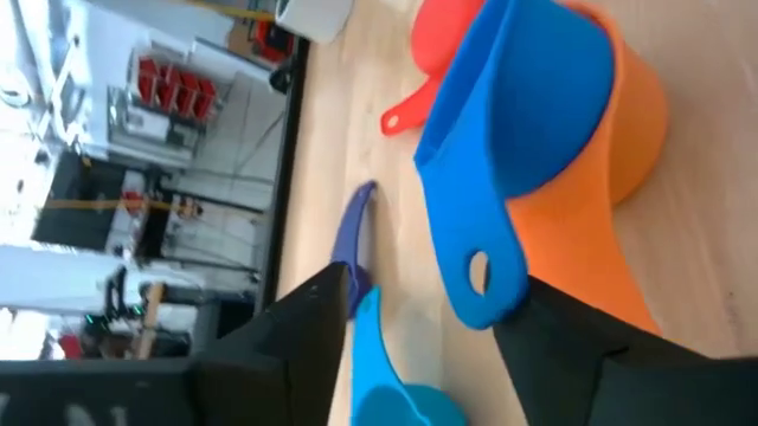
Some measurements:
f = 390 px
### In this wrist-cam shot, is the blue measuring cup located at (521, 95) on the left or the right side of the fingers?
right

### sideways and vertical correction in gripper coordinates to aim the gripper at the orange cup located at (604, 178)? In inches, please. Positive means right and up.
(2.5, 1.0)

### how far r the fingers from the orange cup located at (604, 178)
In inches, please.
2.8

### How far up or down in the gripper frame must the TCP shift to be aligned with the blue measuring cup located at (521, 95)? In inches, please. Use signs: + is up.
2.0

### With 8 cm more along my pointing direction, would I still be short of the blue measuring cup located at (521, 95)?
no

